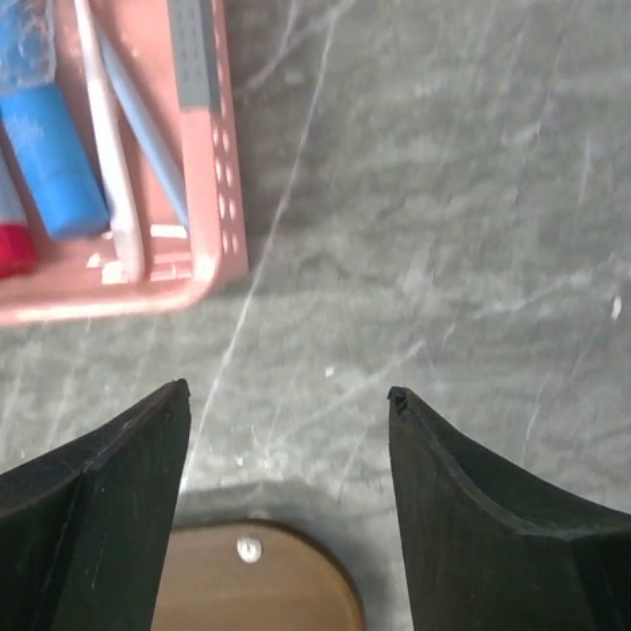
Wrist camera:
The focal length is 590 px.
To hold on to the part of the tray @ [180, 77] with a single half-width crop, which side should I cut away, left or right?
right

Which way should the camera pan to bring the tray @ [180, 77] to the centre of the view, left or right?
left

Relative to the red cap @ [0, 249], does the gripper go toward or away from it when sliding slightly right in the camera's view?
away from

